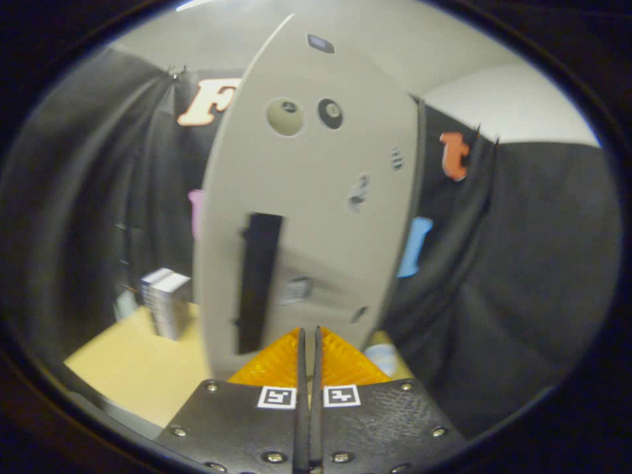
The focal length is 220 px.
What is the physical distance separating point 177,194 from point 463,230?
1.22m

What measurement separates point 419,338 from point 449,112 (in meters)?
1.36

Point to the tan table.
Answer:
(149, 368)

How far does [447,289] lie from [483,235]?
317mm

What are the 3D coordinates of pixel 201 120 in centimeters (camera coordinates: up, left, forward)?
(56.9, 47.5, 68.9)

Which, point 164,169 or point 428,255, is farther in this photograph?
point 428,255

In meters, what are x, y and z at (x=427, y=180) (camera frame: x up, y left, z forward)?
(0.333, -0.566, 0.962)

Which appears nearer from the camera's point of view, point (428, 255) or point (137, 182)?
point (137, 182)

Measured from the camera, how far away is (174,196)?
747 mm

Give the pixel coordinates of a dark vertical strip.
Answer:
(258, 283)

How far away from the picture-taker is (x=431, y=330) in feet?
2.73

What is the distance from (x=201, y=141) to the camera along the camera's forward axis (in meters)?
0.71

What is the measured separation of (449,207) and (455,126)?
514 millimetres

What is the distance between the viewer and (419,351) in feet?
2.80

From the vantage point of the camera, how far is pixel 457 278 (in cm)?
77.2

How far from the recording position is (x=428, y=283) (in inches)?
35.85

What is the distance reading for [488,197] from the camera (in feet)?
2.28

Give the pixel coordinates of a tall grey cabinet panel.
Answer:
(314, 197)

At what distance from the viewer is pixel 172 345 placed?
54.0 cm
